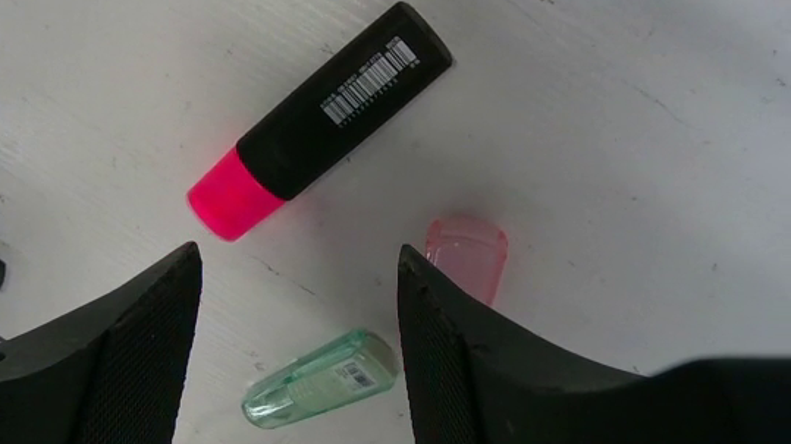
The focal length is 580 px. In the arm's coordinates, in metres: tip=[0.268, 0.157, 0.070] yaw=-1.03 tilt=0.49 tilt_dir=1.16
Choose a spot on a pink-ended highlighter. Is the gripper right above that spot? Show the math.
Pink-ended highlighter: pixel (398, 54)
Spot straight below the gripper: (354, 164)
Error right in the picture ≈ 0.014 m
Error up in the picture ≈ 0.043 m
Picture right, in the arm's axes = (cos(yaw), sin(yaw)) = (cos(-1.03), sin(-1.03)) = (0.515, -0.857)
Picture up, in the arm's axes = (-sin(yaw), cos(yaw)) = (0.857, 0.515)
Move = error right · picture right + error up · picture up = 0.014 · (0.515, -0.857) + 0.043 · (0.857, 0.515) = (0.044, 0.010) m
Goal = tip + move = (0.268, 0.157) + (0.044, 0.010) = (0.312, 0.167) m
Length of the move = √(0.044² + 0.010²) = 0.045 m
Lined up (within 0.02 m)? 0.045 ≥ 0.02, so no
